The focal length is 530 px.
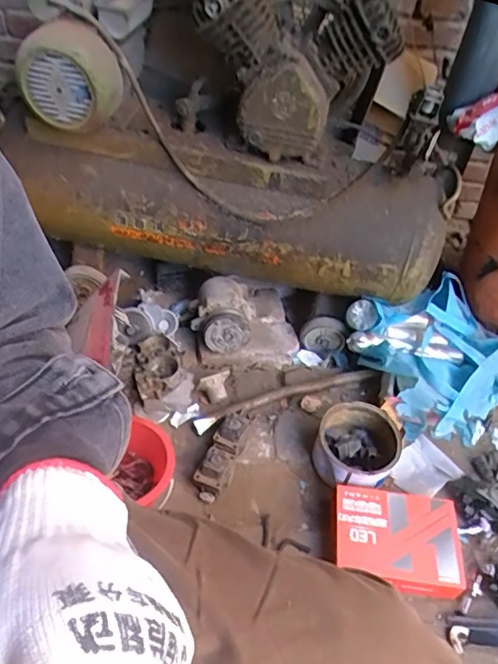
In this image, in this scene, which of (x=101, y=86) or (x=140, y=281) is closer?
(x=101, y=86)

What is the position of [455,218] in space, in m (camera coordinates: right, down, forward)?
(0.584, -0.322, 1.504)

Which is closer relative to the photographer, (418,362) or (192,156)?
(192,156)

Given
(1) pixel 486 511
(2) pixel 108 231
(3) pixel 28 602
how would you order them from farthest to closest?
1. (2) pixel 108 231
2. (1) pixel 486 511
3. (3) pixel 28 602

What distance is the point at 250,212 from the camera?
3.309 ft

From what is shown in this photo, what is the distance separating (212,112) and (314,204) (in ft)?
0.885

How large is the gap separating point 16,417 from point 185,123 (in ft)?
2.743

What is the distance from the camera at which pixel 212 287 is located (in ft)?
3.778

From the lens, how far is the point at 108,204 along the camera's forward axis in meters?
1.027

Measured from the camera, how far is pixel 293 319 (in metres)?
1.255

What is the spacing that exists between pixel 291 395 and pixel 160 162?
1.735ft

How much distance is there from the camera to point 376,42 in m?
0.774

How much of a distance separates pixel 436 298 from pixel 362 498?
19.91 inches

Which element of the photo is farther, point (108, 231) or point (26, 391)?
point (108, 231)

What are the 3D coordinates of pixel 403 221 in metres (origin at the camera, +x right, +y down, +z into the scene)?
(0.294, -0.210, 1.011)

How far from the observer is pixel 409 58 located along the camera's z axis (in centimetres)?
100.2

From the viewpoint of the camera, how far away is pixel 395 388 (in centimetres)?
106.3

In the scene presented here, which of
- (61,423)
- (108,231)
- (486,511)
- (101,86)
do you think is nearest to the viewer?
(61,423)

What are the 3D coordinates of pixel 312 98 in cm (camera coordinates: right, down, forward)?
(10.1, -37.5, 85.3)

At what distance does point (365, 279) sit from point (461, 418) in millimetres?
344

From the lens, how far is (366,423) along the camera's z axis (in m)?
1.045

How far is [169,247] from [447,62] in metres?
0.637

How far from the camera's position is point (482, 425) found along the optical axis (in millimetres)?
1107
